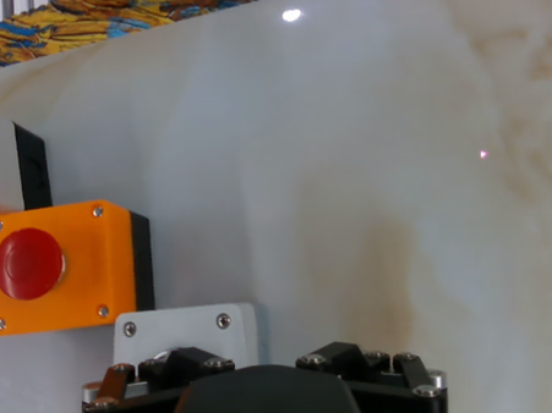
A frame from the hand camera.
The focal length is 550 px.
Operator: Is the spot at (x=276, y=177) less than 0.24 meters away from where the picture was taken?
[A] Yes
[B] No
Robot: [B] No
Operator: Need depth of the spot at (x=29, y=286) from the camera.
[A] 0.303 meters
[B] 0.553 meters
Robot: [A] 0.303 meters
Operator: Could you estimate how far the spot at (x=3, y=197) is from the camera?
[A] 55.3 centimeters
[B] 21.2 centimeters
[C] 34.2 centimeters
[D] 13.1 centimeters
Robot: [C] 34.2 centimeters
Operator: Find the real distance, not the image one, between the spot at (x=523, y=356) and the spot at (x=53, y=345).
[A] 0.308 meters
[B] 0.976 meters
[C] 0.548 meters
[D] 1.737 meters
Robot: [A] 0.308 meters
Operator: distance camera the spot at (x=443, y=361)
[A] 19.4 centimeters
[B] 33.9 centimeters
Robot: [B] 33.9 centimeters
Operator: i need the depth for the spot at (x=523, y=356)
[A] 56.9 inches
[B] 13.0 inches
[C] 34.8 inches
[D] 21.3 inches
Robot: [B] 13.0 inches
